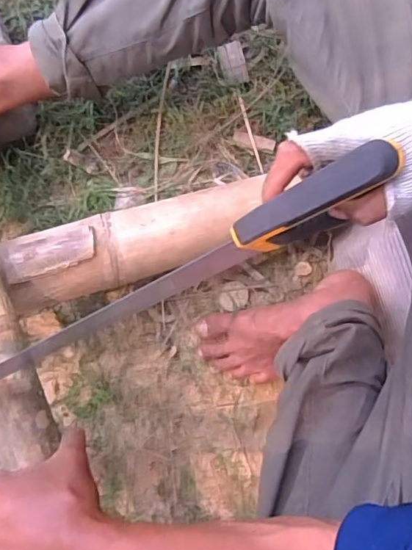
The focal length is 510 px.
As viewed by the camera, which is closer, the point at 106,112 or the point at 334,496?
the point at 334,496

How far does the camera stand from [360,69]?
19.02 inches

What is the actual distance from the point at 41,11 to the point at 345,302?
0.633 metres

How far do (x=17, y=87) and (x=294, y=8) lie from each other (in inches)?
14.55

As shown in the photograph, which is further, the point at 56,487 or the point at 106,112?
the point at 106,112

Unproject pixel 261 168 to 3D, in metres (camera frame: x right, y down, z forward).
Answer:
(0.087, -0.167, 0.757)

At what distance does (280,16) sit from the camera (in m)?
0.504

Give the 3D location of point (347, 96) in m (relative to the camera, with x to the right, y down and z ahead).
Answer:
(0.146, -0.185, 0.492)

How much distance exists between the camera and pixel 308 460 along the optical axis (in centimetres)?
48.9

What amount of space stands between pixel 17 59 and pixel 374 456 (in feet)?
1.976

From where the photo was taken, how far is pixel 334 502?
0.427 m

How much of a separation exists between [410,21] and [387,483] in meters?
0.430

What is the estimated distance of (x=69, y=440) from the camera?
0.515 m

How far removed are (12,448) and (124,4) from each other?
1.568ft

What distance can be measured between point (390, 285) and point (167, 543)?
0.405 metres

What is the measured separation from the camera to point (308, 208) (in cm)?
32.5

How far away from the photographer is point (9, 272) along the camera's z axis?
0.585m

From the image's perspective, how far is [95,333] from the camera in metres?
0.737

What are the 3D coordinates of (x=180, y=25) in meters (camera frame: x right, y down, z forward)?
(-0.028, -0.290, 0.554)

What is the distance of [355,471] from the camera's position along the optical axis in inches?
17.28
